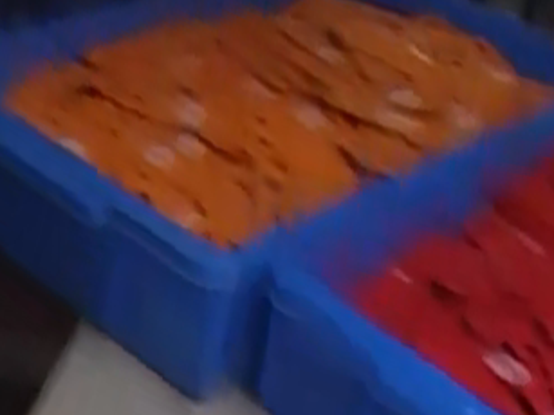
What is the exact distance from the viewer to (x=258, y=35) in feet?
2.366

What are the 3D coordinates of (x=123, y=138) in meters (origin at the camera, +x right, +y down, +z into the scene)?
(-0.085, -0.039, 0.650)

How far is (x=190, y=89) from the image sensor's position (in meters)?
0.693

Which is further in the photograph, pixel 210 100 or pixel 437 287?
pixel 210 100

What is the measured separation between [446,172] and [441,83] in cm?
7.9

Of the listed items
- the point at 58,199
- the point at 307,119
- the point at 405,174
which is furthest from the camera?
the point at 307,119

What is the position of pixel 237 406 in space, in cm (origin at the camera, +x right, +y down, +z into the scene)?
(-1.9, 9.8, 57.0)

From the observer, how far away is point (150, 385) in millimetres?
581

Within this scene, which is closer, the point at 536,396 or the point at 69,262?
the point at 536,396

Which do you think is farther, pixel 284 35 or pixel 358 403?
pixel 284 35

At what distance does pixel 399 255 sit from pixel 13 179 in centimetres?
19.5

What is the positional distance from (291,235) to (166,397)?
0.103 m

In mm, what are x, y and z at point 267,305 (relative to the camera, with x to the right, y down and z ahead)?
(-4, 43, 515)

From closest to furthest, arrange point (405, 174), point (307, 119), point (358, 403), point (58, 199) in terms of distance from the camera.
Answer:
point (358, 403) < point (58, 199) < point (405, 174) < point (307, 119)

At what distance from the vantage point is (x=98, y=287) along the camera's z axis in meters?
0.574

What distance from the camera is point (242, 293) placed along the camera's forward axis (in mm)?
519

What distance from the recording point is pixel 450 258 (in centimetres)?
57.7

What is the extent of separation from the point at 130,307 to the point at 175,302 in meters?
0.035

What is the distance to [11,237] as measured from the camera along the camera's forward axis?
619 millimetres

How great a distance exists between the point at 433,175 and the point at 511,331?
4.24 inches

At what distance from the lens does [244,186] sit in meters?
0.638

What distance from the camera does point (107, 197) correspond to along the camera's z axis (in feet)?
1.789

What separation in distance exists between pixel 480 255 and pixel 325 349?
4.69 inches
